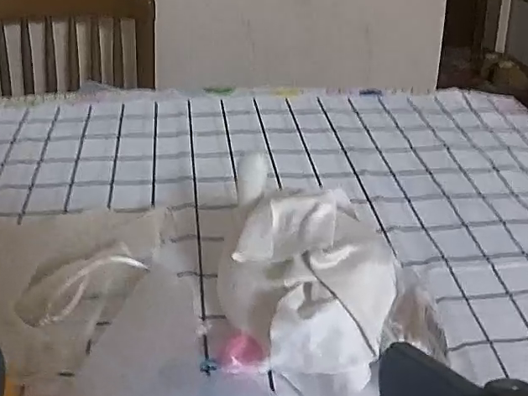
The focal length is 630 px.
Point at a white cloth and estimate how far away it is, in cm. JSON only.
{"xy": [305, 275], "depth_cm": 33.5}
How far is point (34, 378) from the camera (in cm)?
38.0
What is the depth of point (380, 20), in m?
1.463
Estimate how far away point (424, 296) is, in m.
0.374
